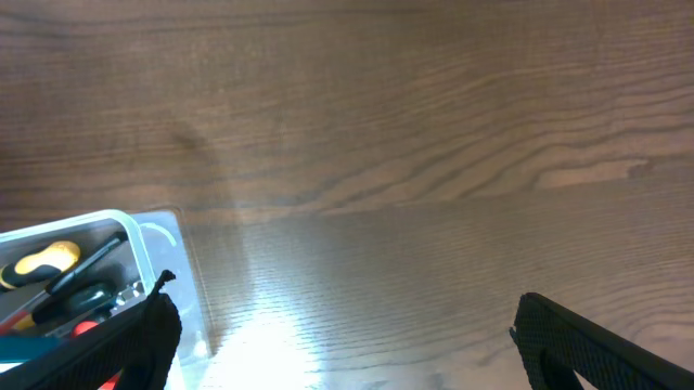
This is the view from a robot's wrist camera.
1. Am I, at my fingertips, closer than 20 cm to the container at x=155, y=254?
No
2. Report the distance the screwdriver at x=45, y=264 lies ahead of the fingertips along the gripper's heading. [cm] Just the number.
18.6
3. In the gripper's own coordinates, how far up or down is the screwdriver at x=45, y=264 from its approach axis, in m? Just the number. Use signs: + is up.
-0.119
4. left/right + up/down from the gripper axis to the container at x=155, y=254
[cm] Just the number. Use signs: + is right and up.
[-19.0, -12.9]
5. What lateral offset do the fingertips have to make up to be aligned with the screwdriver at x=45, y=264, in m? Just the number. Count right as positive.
-0.272
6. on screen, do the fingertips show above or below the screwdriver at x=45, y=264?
Below
